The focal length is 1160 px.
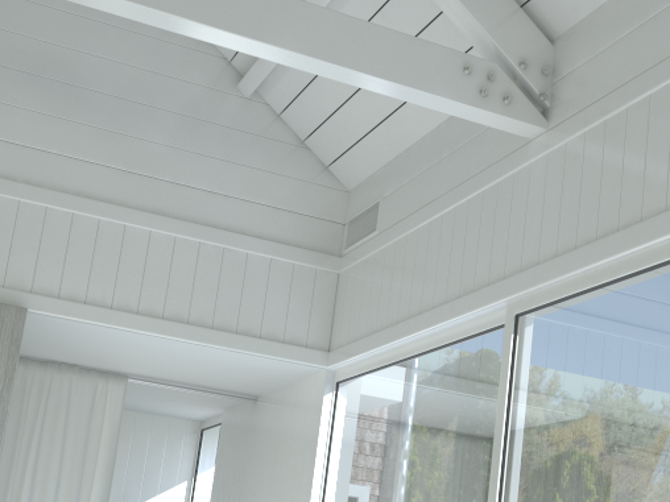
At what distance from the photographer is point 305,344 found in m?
6.55

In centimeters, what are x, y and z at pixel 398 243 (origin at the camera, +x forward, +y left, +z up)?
(594, -33, 4)

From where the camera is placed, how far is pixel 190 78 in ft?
21.9

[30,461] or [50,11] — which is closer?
[50,11]

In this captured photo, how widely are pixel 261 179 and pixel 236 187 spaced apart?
0.16 meters

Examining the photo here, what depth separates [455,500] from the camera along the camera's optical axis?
4.86m

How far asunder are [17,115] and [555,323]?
329cm

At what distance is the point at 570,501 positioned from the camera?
394 cm

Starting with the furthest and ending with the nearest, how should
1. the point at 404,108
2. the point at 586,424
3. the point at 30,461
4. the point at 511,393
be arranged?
the point at 30,461, the point at 404,108, the point at 511,393, the point at 586,424

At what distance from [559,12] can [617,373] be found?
158 centimetres

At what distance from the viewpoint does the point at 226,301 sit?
6.45m

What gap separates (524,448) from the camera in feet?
14.2

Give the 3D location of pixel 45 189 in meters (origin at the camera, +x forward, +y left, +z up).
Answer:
(6.22, 1.49, 0.31)

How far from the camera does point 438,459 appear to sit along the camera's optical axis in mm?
5107

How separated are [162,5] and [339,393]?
290 cm

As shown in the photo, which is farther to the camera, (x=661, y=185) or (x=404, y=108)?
(x=404, y=108)

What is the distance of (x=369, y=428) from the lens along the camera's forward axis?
5954 mm

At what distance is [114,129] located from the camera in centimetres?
644

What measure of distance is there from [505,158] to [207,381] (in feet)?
10.4

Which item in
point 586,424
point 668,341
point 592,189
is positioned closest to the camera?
point 668,341

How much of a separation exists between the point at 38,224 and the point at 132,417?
335 centimetres

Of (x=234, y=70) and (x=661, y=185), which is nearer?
(x=661, y=185)

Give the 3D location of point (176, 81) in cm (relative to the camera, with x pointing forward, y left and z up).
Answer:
(663, 87, 93)
